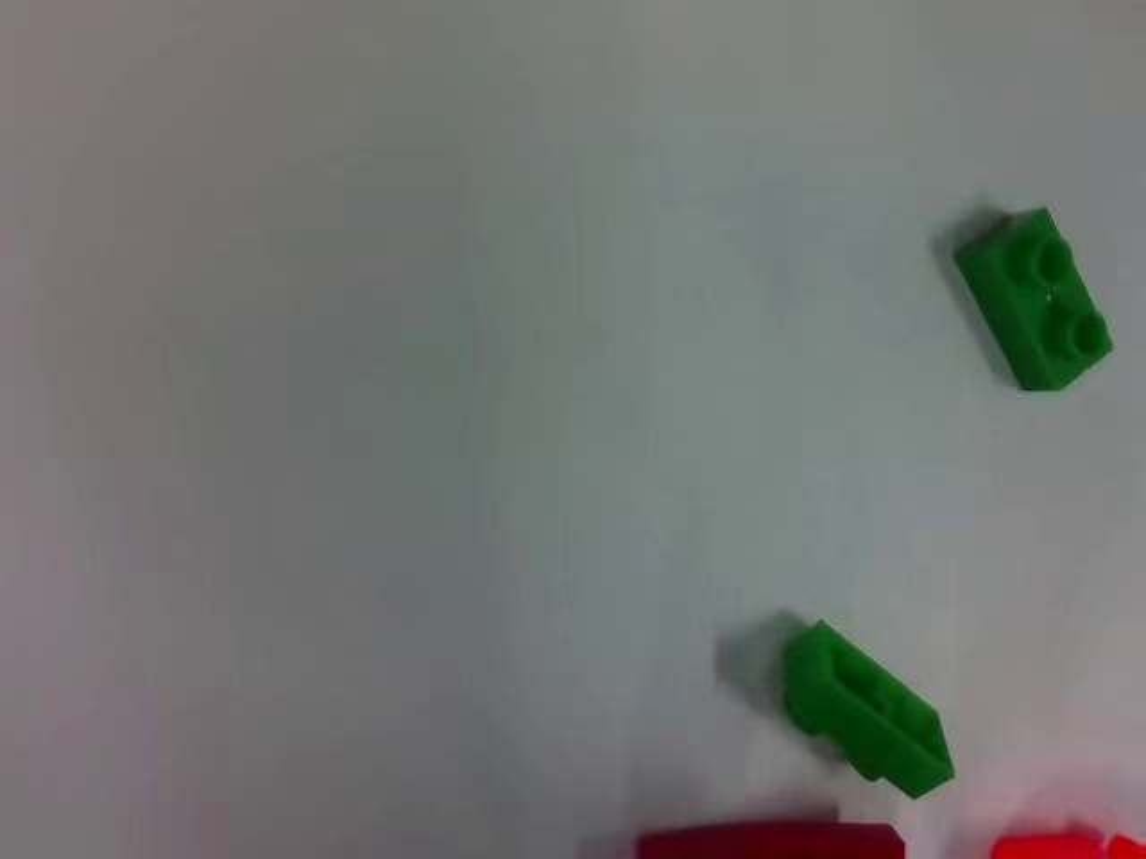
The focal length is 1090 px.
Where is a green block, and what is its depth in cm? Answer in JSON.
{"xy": [842, 697], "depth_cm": 18.5}
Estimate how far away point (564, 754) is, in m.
0.183
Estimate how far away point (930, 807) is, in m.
0.207
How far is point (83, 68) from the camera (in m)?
0.155
